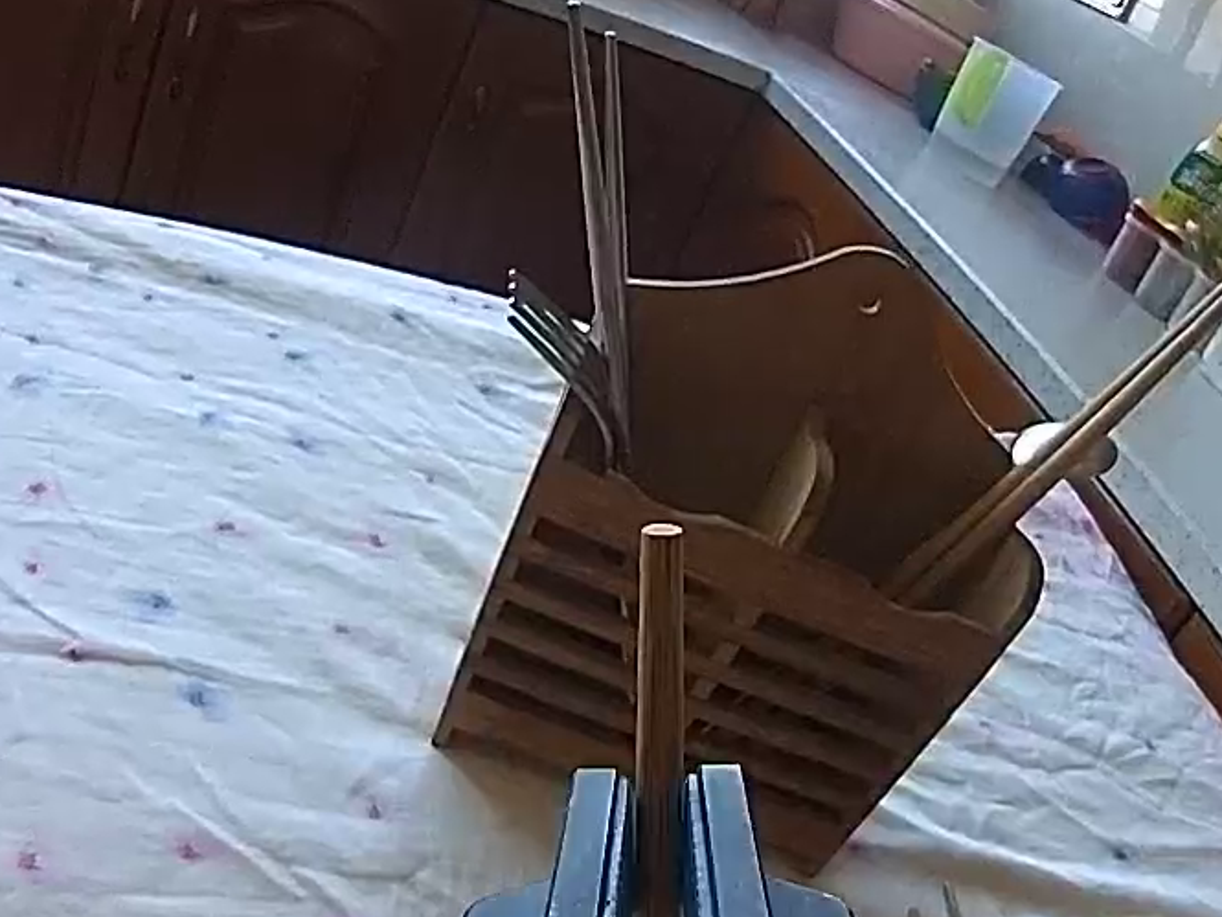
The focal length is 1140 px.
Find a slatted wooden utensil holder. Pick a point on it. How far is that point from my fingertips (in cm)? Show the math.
Where the fingertips would meet: pixel (641, 808), depth ≈ 13.1 cm
Slatted wooden utensil holder: pixel (814, 686), depth ≈ 33.4 cm
Forward = object depth − fingertip depth = 33.4 − 13.1 = 20.3 cm
Right of the fingertips ≈ 5.2 cm
Down from the fingertips ≈ 1.7 cm
Straight-line distance = √(forward² + right² + down²) = √(20.3² + 5.2² + 1.7²) = 21.0 cm
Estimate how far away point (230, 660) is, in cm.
34.4
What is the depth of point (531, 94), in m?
1.286
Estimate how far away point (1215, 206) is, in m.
1.222
